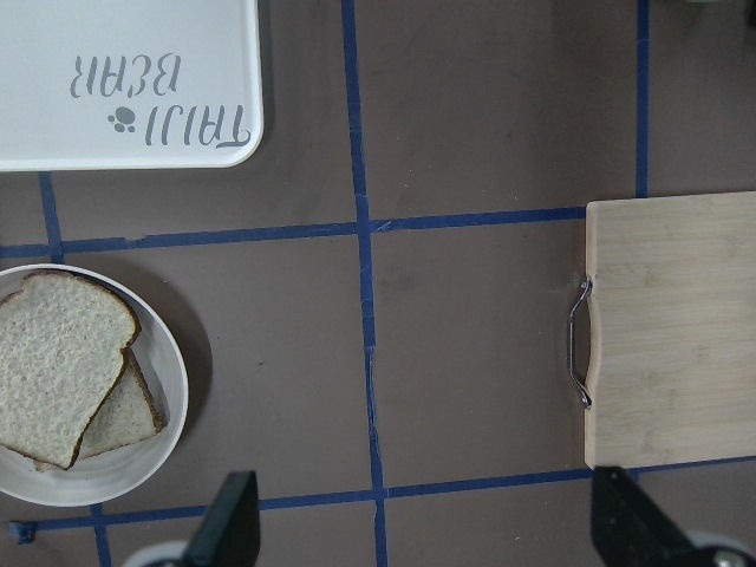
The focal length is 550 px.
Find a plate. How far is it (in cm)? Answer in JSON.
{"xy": [103, 477], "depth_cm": 45.6}
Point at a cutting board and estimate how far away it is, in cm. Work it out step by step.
Location: (670, 260)
Edges: (670, 197), (670, 462)
Span in the image = 462 - 197 = 265 px
True span ≈ 23.5 cm
Depth = focal length × true span / span in the image = 550 × 23.5 / 265 = 48.8 cm
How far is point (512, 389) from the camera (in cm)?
48.4
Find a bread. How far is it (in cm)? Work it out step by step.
Location: (66, 330)
Edges: (11, 449), (88, 280)
Span in the image = √((88 - 11)² + (449 - 280)²) = 186 px
True span ≈ 13.7 cm
Depth = focal length × true span / span in the image = 550 × 13.7 / 186 = 40.5 cm
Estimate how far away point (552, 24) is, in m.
0.437
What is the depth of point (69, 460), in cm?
41.6
